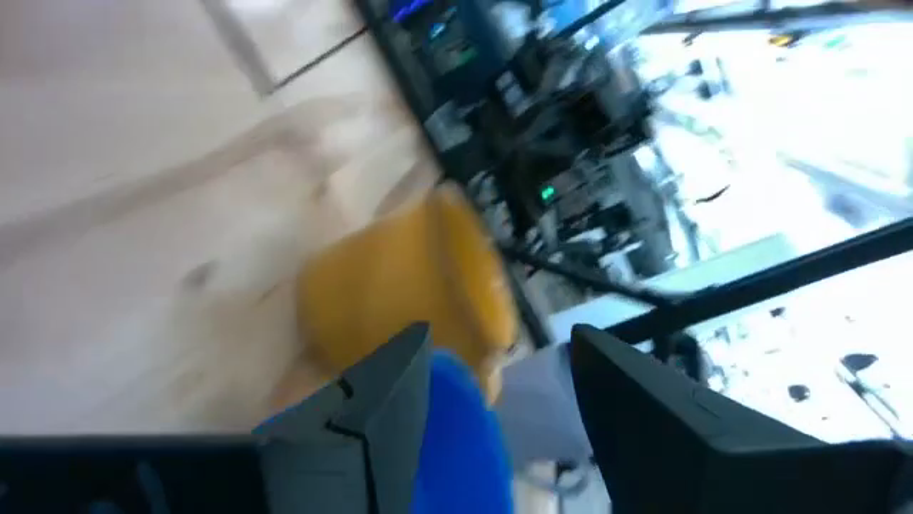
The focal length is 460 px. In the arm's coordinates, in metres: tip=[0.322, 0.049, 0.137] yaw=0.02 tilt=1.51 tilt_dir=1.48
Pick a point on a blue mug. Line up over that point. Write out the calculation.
Blue mug: at (464, 420)
Spot straight below the gripper: below the image
Offset right in the image ≈ 0.133 m
Offset up in the image ≈ 0.126 m
Image right, in the arm's axes = (cos(yaw), sin(yaw)) = (cos(0.02), sin(0.02)) = (1.000, 0.020)
Image up, in the arm's axes = (-sin(yaw), cos(yaw)) = (-0.020, 1.000)
Move = offset right * image right + offset up * image up = 0.133 * (1.000, 0.020) + 0.126 * (-0.020, 1.000) = (0.130, 0.129) m
Target = tip + move = (0.322, 0.049) + (0.130, 0.129) = (0.452, 0.178) m
Distance to move = sqrt(0.130^2 + 0.129^2) = 0.183 m
Lined up before the move (within 0.02 m)? 0.183 >= 0.02, so no
